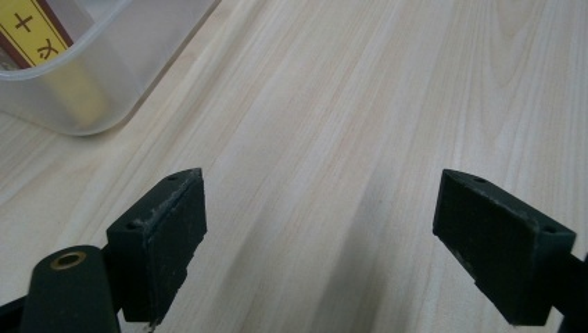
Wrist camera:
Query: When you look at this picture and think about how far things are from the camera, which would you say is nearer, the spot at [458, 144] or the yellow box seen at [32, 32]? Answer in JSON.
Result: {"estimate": "yellow box seen at [32, 32]"}
